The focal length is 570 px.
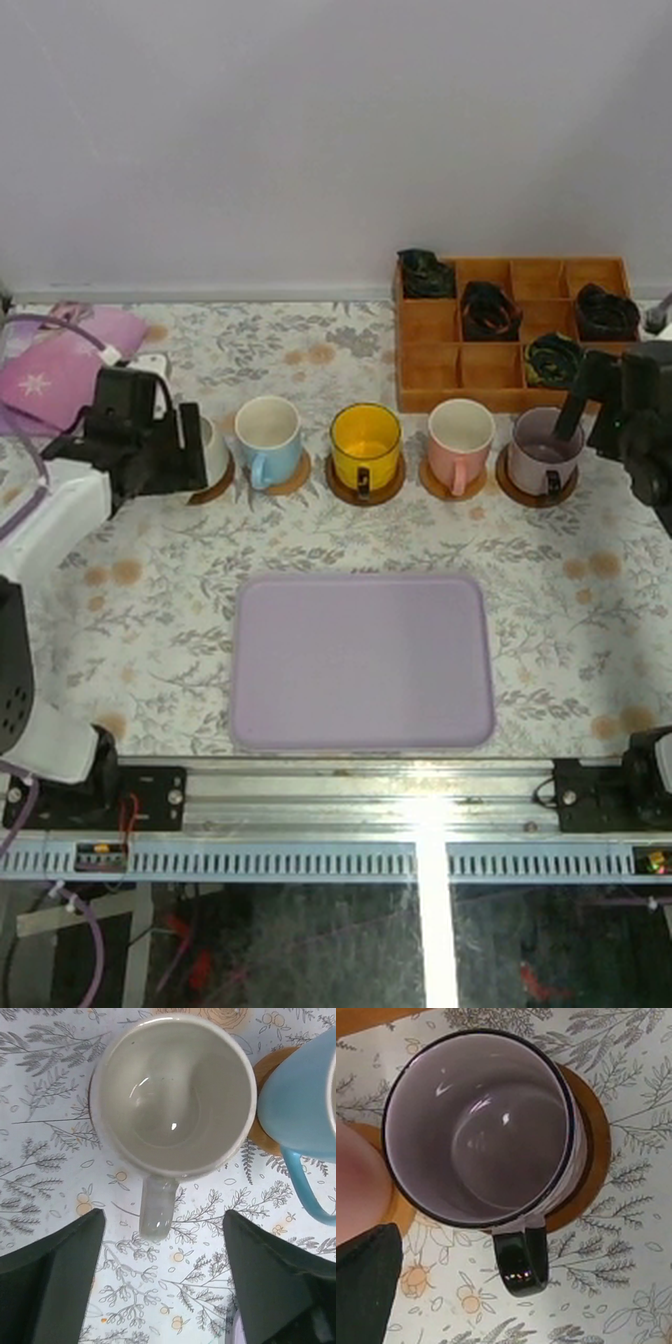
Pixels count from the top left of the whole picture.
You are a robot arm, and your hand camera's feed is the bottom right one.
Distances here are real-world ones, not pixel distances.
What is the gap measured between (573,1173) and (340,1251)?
15.9cm

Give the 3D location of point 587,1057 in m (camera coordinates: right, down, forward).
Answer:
(0.051, -0.072, 0.338)

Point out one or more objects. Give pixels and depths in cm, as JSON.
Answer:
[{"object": "purple cup", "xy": [484, 1131], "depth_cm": 33.8}]

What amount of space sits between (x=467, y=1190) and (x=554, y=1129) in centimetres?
6.2

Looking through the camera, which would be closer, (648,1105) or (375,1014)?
(648,1105)

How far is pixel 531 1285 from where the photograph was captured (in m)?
0.258

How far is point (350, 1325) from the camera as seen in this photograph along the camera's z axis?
0.119 meters

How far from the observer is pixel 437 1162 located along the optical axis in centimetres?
31.4

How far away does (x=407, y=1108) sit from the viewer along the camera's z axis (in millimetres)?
274

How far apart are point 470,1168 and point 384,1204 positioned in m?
0.053

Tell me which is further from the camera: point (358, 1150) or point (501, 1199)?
point (501, 1199)

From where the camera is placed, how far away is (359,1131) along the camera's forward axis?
0.364m

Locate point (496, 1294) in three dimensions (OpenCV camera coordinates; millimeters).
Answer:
(-4, 71, 342)

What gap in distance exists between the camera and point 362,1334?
0.412 feet

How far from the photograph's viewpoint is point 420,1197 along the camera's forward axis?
262mm

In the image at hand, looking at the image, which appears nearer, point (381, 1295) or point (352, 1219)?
point (381, 1295)

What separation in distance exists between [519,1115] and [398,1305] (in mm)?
139

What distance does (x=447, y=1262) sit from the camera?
350 millimetres
